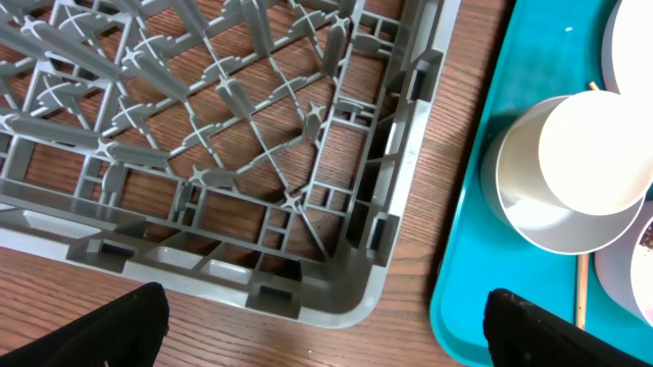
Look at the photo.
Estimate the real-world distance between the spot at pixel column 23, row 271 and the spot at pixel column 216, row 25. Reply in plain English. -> A straight line from the spot at pixel column 23, row 271 to the spot at pixel column 216, row 25 would be 24.8 centimetres long.
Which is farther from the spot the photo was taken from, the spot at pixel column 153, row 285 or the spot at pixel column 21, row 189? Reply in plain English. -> Of the pair the spot at pixel column 153, row 285 and the spot at pixel column 21, row 189, the one farther out is the spot at pixel column 21, row 189.
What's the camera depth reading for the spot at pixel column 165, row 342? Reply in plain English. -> The spot at pixel column 165, row 342 lies at roughly 27.2 centimetres from the camera.
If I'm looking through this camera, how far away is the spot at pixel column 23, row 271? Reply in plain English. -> The spot at pixel column 23, row 271 appears at a camera distance of 26.2 centimetres.
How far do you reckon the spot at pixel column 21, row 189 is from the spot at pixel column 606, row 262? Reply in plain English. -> The actual distance between the spot at pixel column 21, row 189 and the spot at pixel column 606, row 262 is close to 45.8 centimetres.
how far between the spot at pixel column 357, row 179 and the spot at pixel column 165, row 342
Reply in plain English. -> A string stretched from the spot at pixel column 357, row 179 to the spot at pixel column 165, row 342 would measure 20.7 centimetres.
